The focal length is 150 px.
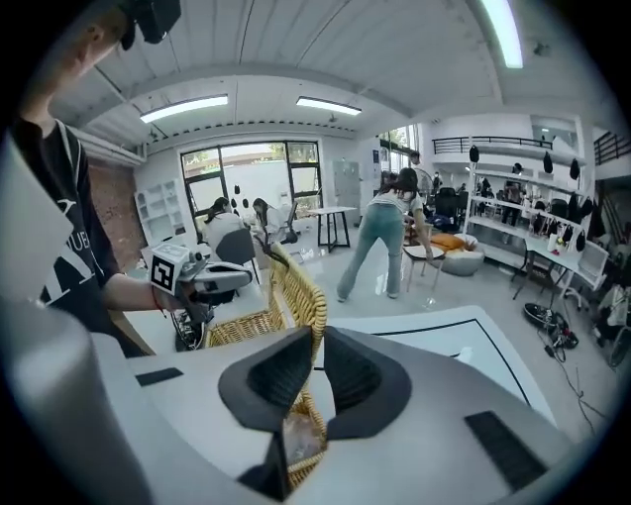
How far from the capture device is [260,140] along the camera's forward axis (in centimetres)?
309.9

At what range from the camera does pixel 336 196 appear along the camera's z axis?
12.529 feet

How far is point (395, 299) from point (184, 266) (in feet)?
5.705

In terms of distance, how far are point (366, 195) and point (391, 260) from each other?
3509mm

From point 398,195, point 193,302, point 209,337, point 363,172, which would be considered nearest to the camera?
point 209,337

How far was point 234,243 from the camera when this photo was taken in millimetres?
1519

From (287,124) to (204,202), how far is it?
2798 mm

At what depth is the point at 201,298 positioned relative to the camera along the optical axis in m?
0.255

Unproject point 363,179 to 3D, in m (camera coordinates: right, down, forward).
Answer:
(1.428, -2.207, 4.141)

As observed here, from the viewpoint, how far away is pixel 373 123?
3.052 m

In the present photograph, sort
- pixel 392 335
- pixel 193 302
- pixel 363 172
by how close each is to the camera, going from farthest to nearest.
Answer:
1. pixel 363 172
2. pixel 392 335
3. pixel 193 302

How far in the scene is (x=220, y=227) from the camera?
142.6cm

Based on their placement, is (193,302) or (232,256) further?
(232,256)

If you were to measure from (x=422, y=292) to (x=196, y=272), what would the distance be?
6.440 ft

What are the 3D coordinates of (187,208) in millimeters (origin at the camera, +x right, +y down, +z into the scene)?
(-3055, -1059, 2880)

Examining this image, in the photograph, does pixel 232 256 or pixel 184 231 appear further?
pixel 184 231

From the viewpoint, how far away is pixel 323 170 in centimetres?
391.3

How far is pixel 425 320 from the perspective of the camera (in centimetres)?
28.4

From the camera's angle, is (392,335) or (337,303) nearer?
(392,335)

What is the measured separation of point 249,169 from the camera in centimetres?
334.5

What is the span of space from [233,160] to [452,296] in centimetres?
485.8

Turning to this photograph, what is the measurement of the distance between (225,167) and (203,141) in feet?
2.733

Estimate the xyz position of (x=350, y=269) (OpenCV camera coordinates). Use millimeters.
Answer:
(338, 170, 1428)
